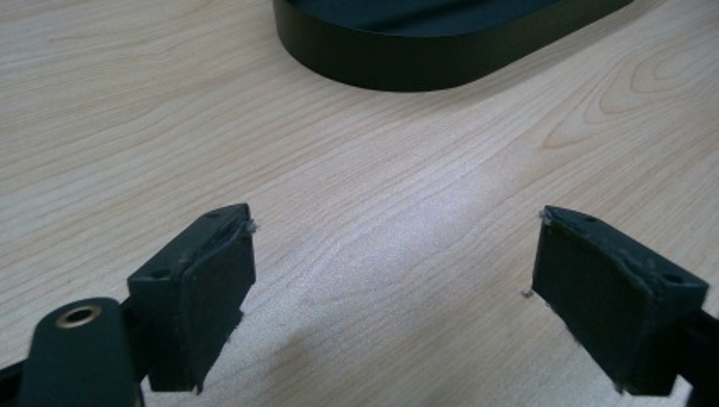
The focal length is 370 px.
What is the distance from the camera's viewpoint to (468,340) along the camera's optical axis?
12.2 centimetres

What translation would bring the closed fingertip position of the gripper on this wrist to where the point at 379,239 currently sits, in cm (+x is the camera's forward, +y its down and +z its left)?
(3.0, 0.7, 0.2)

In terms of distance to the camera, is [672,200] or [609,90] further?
[609,90]

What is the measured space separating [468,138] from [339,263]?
89mm

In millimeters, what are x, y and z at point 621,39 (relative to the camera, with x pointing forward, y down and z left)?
(229, -103, -164)

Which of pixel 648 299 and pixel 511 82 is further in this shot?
pixel 511 82

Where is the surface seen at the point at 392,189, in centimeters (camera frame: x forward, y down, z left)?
(15.8, -0.6, -1.4)

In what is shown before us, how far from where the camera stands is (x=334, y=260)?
13.8cm

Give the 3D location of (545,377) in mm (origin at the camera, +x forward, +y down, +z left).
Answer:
(116, 55, -59)

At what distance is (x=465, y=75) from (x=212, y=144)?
13.3cm

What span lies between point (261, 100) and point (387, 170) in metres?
0.078

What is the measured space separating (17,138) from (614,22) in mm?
346

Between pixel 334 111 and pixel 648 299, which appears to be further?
pixel 334 111

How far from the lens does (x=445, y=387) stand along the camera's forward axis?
0.373 ft

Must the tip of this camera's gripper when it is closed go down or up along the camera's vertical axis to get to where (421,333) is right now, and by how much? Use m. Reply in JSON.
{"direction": "down", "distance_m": 0.036}

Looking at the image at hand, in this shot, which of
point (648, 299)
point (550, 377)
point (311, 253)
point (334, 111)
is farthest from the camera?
point (334, 111)

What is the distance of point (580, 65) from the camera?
0.212 meters

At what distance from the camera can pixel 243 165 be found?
0.538 ft

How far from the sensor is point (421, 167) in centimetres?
16.5

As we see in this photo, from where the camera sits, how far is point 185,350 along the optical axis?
68 mm

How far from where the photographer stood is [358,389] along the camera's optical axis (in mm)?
113

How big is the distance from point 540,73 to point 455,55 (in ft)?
0.193

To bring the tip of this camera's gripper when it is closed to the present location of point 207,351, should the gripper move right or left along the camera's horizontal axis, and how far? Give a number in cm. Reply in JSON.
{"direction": "left", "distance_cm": 4.1}

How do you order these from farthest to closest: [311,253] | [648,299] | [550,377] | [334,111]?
[334,111]
[311,253]
[550,377]
[648,299]

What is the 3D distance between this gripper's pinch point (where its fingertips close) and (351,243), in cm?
3.2

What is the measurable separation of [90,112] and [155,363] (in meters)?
0.167

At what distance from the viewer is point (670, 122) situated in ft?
0.606
